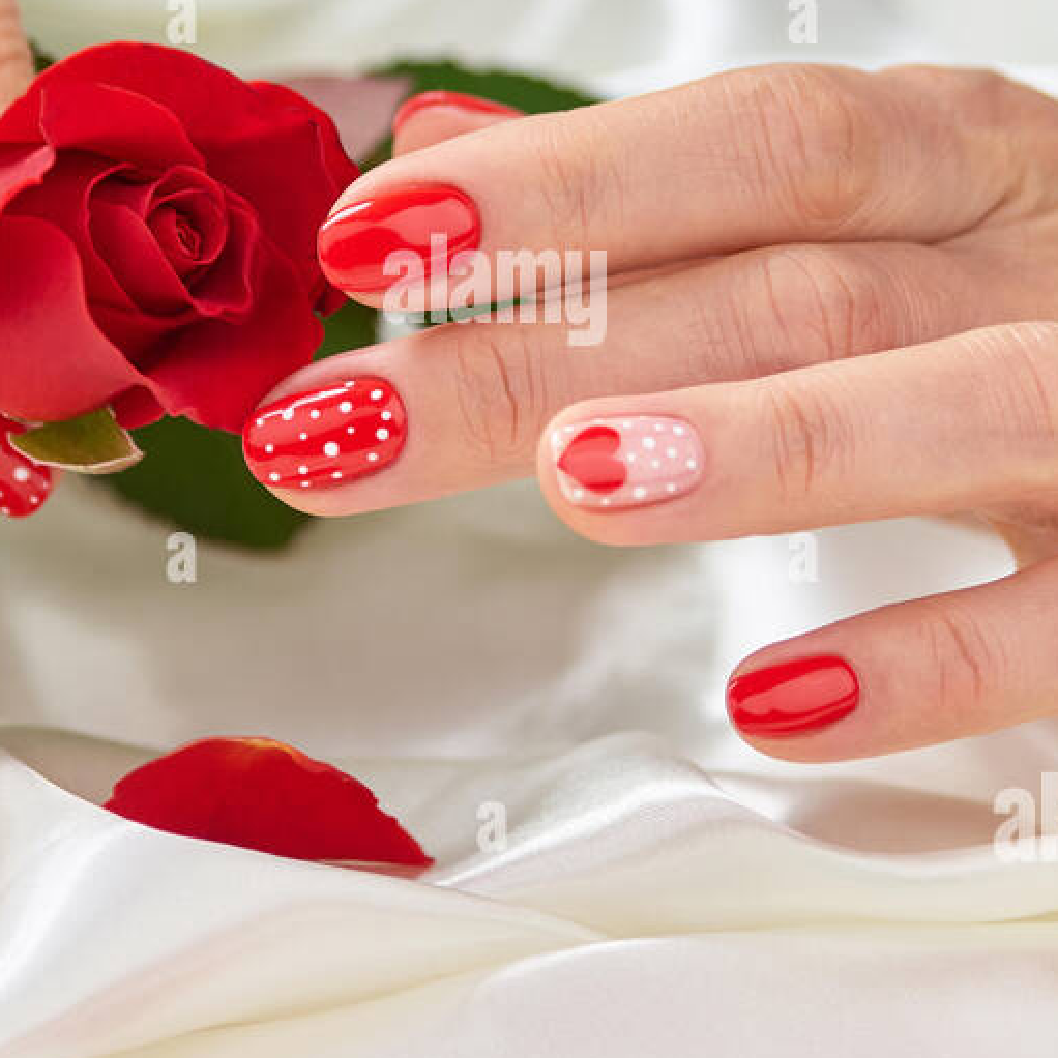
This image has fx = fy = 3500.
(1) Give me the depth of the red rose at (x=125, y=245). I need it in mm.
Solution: 312 mm.
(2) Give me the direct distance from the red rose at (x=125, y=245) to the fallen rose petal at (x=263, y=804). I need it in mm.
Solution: 66 mm.
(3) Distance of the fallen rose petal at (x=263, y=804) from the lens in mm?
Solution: 348 mm.
